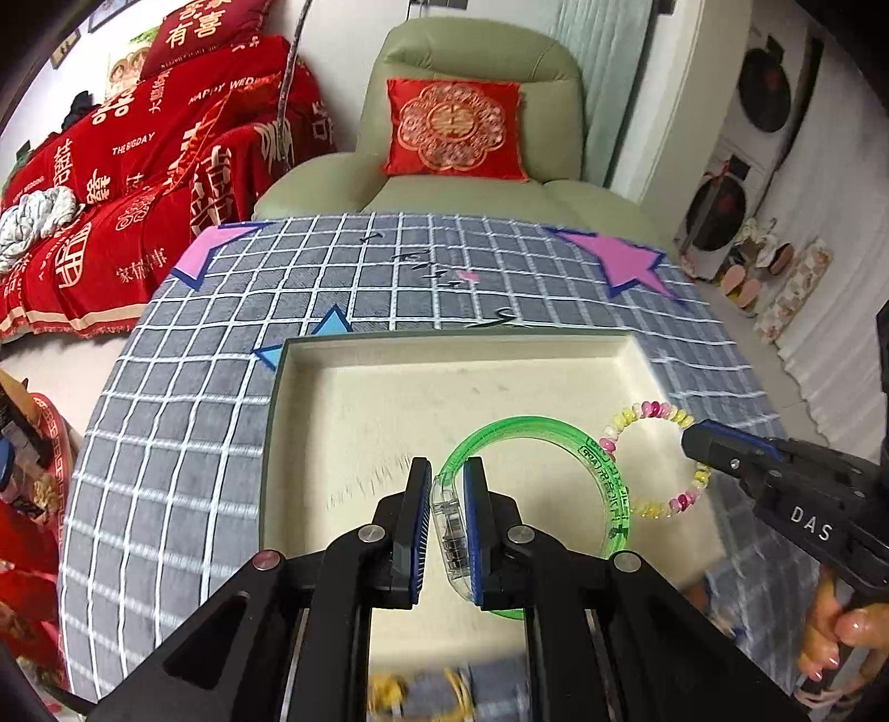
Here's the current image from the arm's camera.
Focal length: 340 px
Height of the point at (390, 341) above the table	3 cm.
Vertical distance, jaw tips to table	8 cm.
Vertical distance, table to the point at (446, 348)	2 cm.
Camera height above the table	21 cm.
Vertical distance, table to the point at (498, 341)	2 cm.
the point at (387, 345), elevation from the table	2 cm.
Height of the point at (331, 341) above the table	3 cm.
